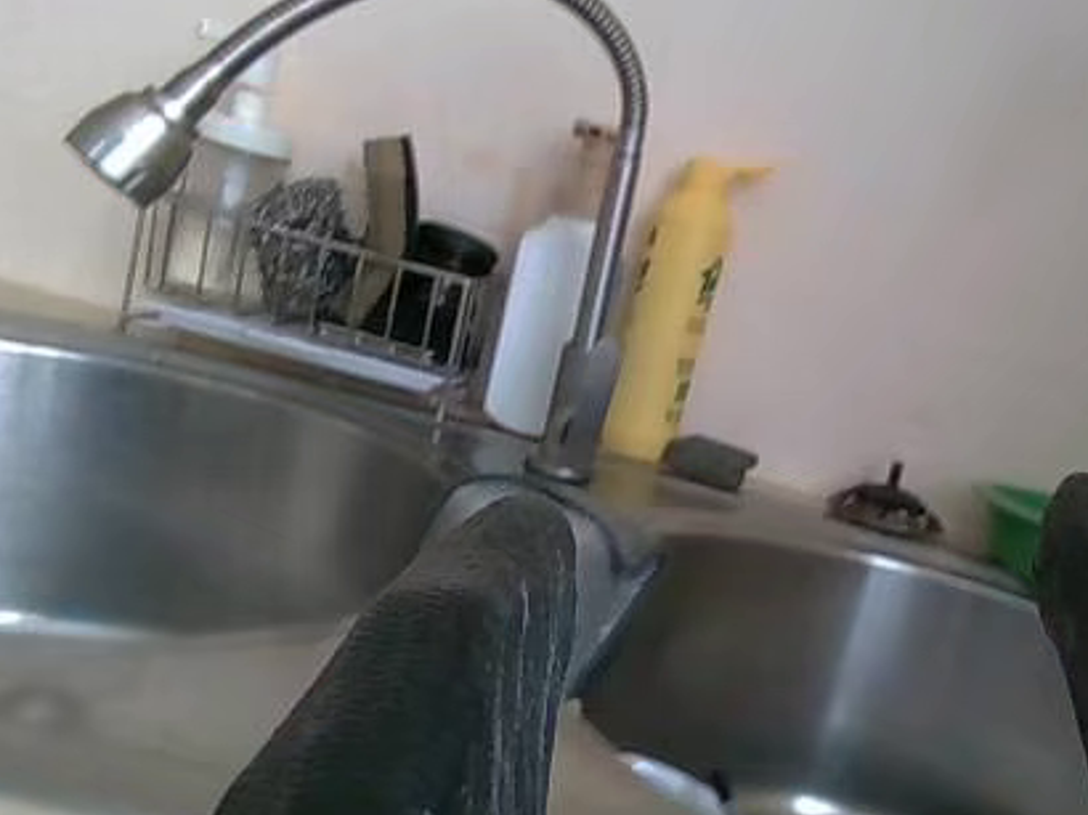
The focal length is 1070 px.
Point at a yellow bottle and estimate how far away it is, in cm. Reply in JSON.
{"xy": [691, 237], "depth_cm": 65.2}
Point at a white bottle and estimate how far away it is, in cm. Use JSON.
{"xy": [542, 303], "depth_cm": 64.2}
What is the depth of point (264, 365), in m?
0.647
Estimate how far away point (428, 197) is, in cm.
68.8
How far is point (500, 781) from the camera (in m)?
0.068
